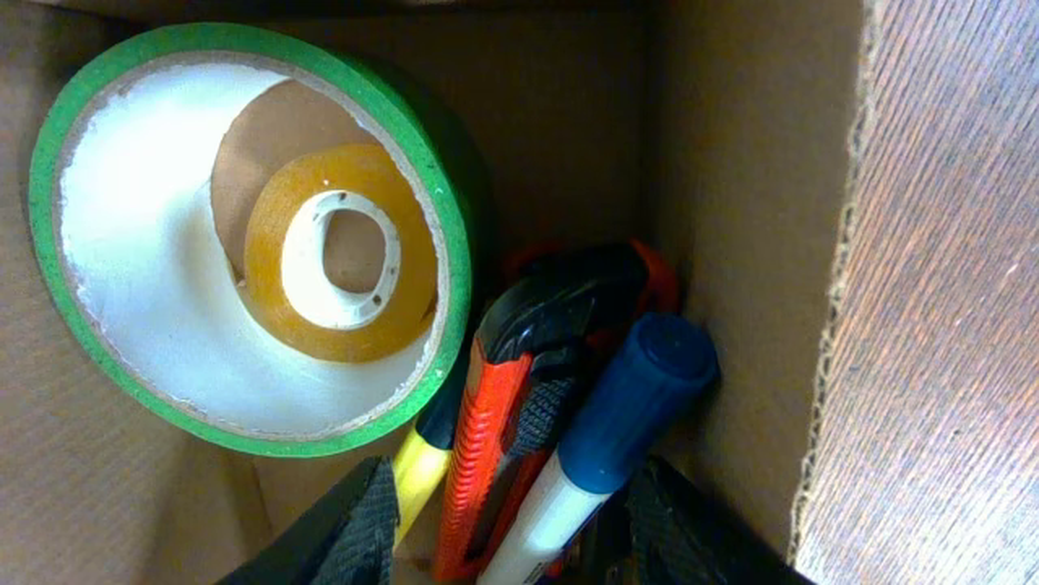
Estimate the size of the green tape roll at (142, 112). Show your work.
Physical span ≈ 9.7 cm
Opposite edges: (32, 166), (467, 311)
Span in the image = √((467 - 32)² + (311 - 166)²) = 459 px
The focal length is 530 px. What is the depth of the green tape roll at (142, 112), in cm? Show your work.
Distance = focal length × physical span / span in the image = 530 × 9.7 / 459 = 11.2 cm
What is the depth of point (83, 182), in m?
0.11
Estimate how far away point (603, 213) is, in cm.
14.3
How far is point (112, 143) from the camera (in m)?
0.12
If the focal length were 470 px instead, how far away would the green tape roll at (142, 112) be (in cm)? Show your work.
Distance = focal length × physical span / span in the image = 470 × 9.7 / 459 = 9.9 cm
